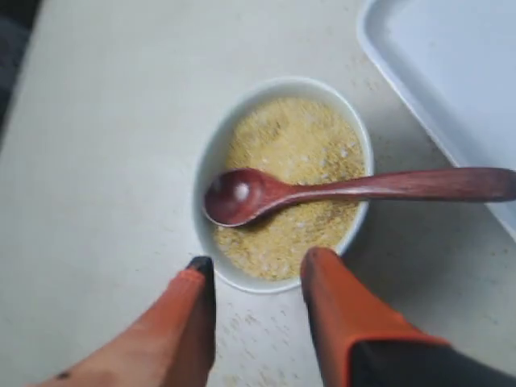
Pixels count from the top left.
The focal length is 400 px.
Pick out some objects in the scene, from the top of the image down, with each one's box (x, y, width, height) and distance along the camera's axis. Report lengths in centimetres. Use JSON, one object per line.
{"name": "white tray", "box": [358, 0, 158, 239], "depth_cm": 23.9}
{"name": "white bowl", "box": [194, 77, 179, 216], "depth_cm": 27.1}
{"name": "red wooden spoon", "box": [204, 168, 312, 59], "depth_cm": 25.2}

